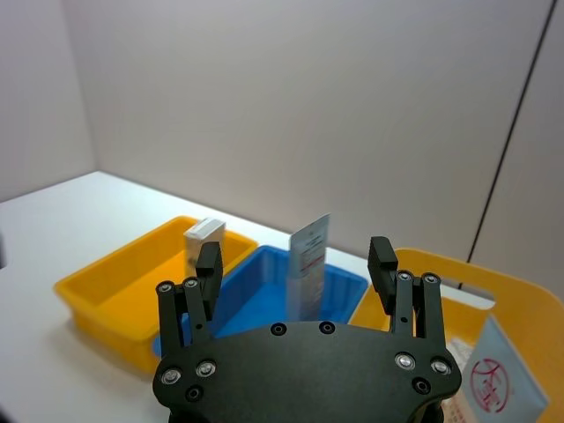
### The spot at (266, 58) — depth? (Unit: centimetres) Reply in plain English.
The camera sees the spot at (266, 58) at a depth of 57 centimetres.

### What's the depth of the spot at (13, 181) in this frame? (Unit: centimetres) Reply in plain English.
The depth of the spot at (13, 181) is 81 centimetres.

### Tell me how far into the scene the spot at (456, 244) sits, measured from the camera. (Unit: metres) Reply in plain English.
The camera is separated from the spot at (456, 244) by 0.54 metres.

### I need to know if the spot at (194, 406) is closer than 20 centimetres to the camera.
yep

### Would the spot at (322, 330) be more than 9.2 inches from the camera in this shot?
nope

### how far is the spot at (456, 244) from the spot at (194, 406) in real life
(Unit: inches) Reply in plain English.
The vector from the spot at (194, 406) to the spot at (456, 244) has a length of 21 inches.

